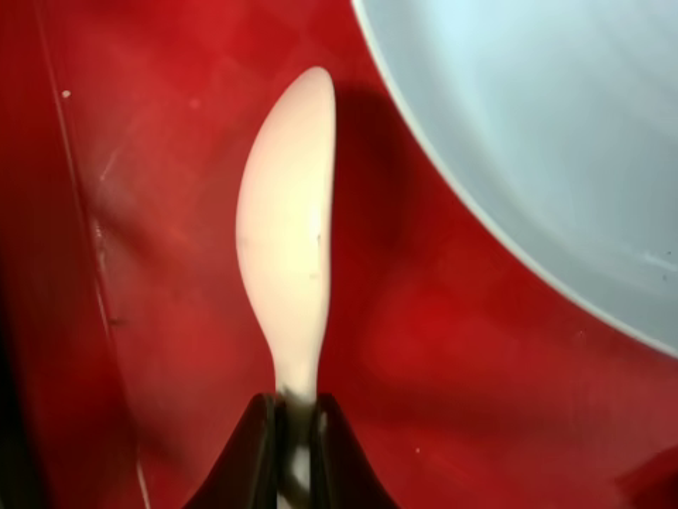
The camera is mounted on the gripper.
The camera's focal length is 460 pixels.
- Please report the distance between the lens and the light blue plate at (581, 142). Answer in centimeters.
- ~9.2 centimeters.
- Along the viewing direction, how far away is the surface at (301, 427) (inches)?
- ~3.3 inches.
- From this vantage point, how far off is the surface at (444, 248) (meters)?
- ~0.098 meters.
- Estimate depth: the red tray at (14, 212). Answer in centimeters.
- ~8.8 centimeters.
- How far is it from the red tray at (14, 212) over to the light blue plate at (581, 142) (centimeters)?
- ~11.4 centimeters.
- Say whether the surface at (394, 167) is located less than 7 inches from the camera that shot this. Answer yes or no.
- Yes.
